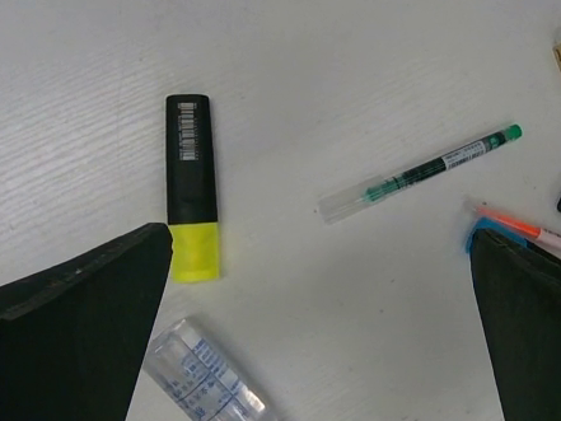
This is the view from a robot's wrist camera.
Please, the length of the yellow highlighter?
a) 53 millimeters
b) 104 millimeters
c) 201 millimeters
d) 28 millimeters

b

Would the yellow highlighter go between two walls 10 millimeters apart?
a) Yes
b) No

b

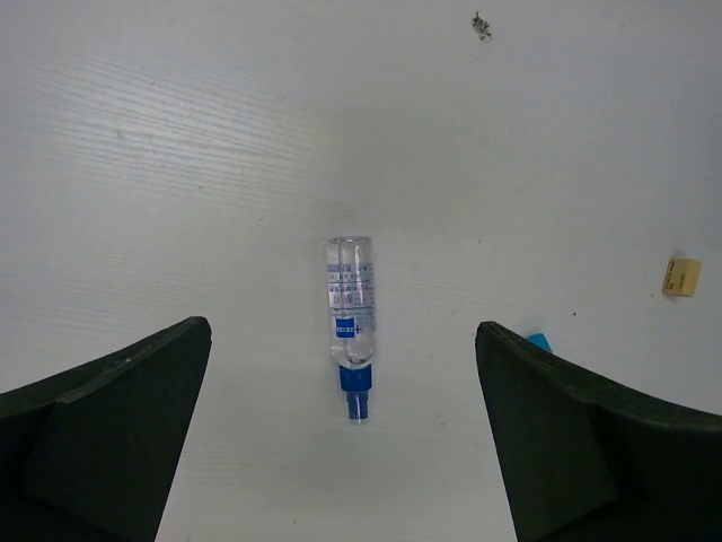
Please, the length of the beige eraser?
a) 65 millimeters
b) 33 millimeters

b

